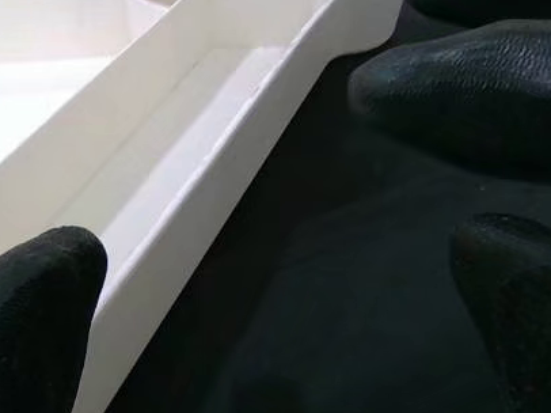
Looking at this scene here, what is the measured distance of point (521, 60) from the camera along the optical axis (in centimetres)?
8.5

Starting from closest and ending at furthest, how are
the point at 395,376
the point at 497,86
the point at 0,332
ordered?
the point at 0,332
the point at 497,86
the point at 395,376

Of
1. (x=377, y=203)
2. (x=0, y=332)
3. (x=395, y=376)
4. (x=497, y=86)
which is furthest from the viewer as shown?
(x=377, y=203)

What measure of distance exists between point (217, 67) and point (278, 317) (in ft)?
0.376

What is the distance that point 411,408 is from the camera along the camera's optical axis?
0.160m

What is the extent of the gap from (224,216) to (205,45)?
0.093m

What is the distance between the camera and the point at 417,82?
0.308 ft

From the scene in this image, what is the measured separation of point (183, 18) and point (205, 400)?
14.6cm

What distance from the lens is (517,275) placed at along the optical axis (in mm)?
82

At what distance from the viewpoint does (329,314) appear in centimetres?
17.6

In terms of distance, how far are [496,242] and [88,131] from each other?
140mm

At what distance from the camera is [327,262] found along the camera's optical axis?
0.615ft

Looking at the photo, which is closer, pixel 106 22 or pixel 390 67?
pixel 390 67

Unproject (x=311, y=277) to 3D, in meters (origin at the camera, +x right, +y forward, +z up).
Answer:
(0.011, 0.183, -0.023)

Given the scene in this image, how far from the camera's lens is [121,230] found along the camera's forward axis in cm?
17.8

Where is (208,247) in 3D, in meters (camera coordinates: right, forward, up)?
(-0.022, 0.175, -0.013)

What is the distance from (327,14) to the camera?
217 mm

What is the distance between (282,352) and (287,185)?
6.6 cm

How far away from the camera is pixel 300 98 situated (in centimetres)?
21.9

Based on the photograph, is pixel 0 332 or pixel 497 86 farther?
pixel 497 86

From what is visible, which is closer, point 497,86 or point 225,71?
point 497,86

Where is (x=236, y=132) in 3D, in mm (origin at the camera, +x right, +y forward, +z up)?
(-12, 165, 22)

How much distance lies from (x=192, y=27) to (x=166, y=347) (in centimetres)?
13.1
